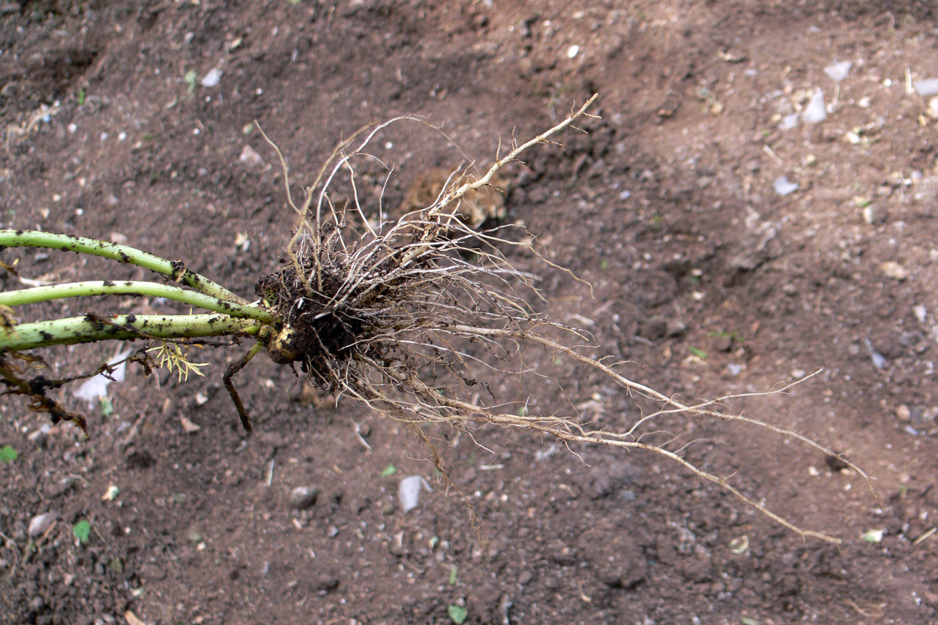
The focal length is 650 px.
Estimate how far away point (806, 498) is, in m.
0.309
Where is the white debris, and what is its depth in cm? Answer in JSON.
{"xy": [102, 381], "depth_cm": 33.2}
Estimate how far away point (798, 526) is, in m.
0.304
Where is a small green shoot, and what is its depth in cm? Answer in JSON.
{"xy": [175, 360], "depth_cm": 25.8}
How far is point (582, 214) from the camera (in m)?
0.369
